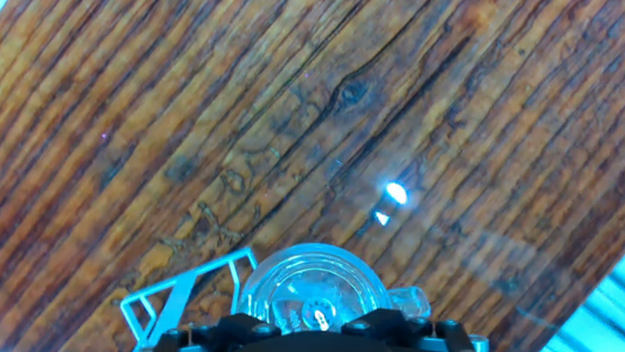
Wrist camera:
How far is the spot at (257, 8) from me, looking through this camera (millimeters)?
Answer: 480 mm
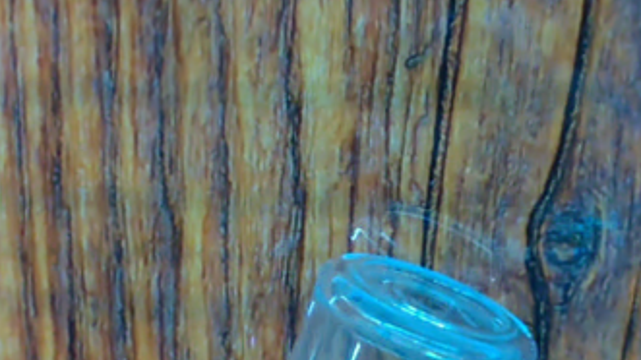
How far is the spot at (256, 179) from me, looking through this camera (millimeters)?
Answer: 320 mm
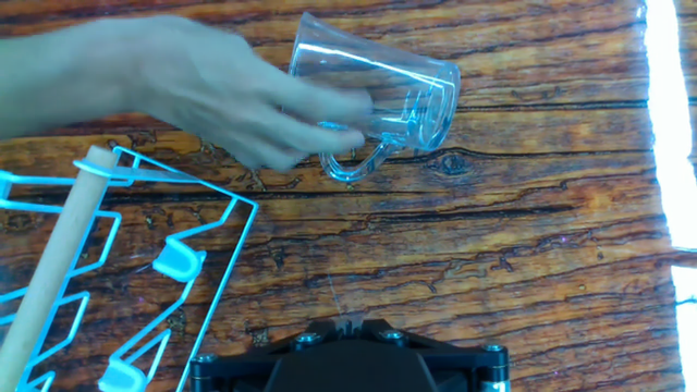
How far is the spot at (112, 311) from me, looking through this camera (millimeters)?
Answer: 439 mm
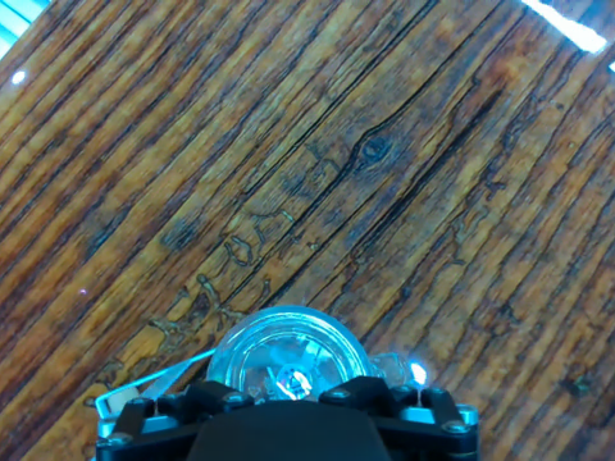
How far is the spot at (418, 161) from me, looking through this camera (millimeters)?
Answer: 484 mm
